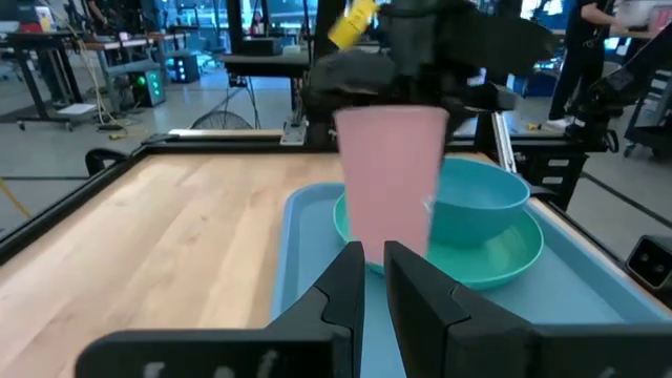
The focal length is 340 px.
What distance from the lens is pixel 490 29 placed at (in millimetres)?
210

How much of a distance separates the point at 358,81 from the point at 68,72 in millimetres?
4942

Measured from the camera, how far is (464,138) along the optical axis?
2.585 ft

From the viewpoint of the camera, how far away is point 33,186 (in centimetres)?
245.2

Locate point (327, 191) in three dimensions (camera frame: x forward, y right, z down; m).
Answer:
(0.547, -0.019, -0.001)

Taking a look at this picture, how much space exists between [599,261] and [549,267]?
0.047 m

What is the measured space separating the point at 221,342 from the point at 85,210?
2.006 feet

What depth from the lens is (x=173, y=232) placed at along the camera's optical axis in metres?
0.469

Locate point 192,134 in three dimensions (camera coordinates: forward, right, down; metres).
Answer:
(0.796, -0.343, -0.135)

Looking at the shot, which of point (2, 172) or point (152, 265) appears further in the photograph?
point (2, 172)

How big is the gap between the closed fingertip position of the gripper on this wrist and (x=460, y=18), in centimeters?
18.9

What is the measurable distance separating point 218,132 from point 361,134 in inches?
26.07

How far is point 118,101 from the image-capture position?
397.1 cm

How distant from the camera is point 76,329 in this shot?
12.65 inches

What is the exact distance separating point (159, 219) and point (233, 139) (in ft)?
1.056

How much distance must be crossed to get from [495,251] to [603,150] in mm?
582

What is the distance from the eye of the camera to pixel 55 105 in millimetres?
3876

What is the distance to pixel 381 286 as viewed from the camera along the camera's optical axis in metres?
0.373

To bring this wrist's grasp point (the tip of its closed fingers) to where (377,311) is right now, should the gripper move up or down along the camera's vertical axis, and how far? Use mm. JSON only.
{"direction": "down", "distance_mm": 101}

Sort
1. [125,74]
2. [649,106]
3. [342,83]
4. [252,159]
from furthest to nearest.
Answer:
[125,74] > [649,106] > [252,159] > [342,83]

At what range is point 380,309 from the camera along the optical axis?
1.135 feet

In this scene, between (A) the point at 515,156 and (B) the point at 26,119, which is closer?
(A) the point at 515,156

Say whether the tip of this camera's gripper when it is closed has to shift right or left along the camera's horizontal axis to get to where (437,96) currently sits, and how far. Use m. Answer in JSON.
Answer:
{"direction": "right", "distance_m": 0.061}

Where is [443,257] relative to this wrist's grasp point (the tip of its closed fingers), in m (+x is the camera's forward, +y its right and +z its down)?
(0.288, 0.113, 0.057)

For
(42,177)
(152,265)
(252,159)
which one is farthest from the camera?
(42,177)

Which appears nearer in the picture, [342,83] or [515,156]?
[342,83]

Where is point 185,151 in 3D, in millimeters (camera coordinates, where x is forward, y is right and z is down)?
(729, -330, -88)
